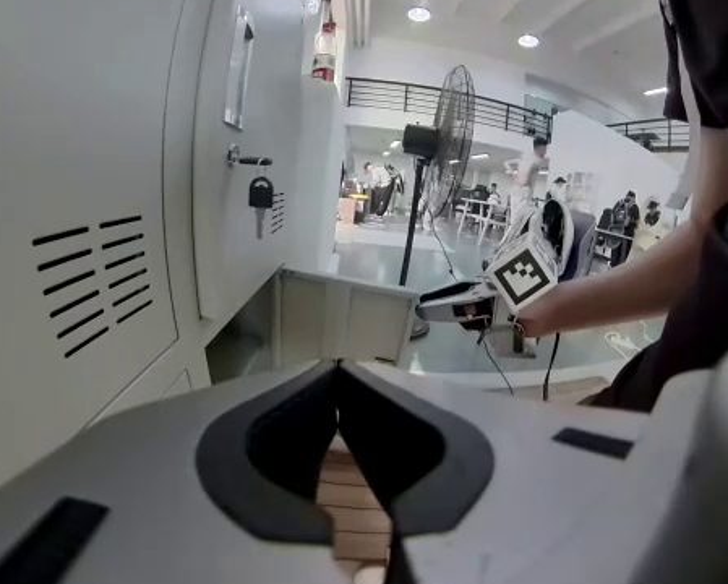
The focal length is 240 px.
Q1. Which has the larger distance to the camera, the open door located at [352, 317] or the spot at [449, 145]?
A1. spot at [449, 145]

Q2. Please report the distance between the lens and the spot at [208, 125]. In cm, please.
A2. 13.2

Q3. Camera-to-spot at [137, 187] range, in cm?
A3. 9.5

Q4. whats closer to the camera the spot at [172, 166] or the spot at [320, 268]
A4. spot at [172, 166]

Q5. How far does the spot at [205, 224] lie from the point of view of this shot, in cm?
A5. 16.2

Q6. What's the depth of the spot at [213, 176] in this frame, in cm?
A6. 15.0

